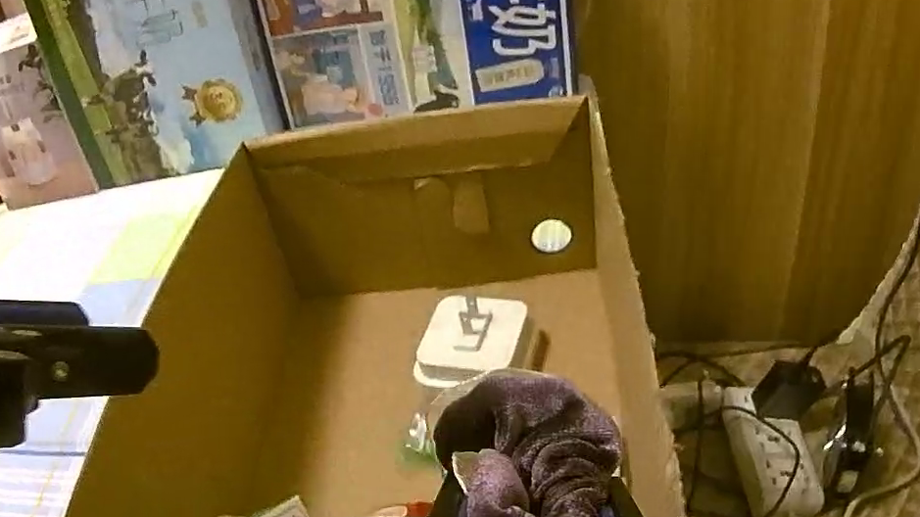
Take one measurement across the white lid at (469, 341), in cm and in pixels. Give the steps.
Physical size ~ 6.3 cm
Endpoints: (420, 341), (530, 341)
Apparent size = 530 - 420 = 110 px
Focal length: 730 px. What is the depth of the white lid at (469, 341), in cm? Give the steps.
Distance = focal length * physical size / apparent size = 730 * 6.3 / 110 = 41.8 cm
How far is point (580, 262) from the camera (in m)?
0.487
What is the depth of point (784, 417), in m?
0.728
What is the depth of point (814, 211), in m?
0.862
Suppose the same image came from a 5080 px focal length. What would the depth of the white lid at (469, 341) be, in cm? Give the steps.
Distance = focal length * physical size / apparent size = 5080 * 6.3 / 110 = 290.9 cm
